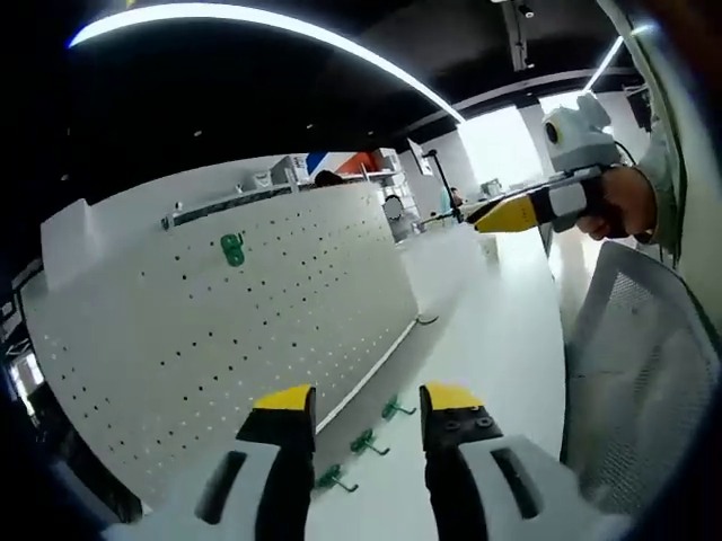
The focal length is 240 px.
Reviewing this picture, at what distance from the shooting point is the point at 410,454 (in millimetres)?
238

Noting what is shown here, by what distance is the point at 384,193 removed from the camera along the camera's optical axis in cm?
430.9

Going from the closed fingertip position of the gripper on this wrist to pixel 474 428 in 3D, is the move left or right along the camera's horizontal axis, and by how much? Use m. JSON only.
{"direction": "right", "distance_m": 0.043}

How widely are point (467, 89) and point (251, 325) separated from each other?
520.2 centimetres

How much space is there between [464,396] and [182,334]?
29.0 cm

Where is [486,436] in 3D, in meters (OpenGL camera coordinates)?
(0.043, -0.057, -0.062)

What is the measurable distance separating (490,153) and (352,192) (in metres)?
5.488

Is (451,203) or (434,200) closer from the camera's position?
(451,203)

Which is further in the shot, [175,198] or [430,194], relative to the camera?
[430,194]

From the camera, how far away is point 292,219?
0.362 m

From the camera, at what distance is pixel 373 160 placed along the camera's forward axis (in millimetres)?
4598

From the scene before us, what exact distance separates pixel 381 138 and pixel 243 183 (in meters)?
3.158

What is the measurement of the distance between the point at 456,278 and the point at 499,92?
5.413 meters

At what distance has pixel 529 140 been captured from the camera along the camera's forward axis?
3750 mm

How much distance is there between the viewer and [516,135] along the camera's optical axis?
387.8 cm

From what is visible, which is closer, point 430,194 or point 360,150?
point 360,150

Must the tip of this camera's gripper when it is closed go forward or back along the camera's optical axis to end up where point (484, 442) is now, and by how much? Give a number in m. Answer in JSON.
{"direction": "back", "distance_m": 0.066}

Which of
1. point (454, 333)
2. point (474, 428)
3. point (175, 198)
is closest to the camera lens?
point (474, 428)

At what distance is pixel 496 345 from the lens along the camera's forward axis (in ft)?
1.231

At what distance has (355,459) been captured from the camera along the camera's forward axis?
0.257 meters

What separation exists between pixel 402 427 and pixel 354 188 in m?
0.459

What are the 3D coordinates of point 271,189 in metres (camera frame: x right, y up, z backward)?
(-1.116, 1.025, -2.552)

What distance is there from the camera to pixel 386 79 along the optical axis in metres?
2.557

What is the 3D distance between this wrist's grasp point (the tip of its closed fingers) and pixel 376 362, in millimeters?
367

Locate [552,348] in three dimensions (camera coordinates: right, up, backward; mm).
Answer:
(307, -119, -290)

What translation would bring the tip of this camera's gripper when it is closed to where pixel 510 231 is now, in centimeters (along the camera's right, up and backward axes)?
(11.3, 8.4, -3.1)

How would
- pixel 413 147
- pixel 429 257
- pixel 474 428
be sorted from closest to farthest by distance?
pixel 474 428, pixel 429 257, pixel 413 147
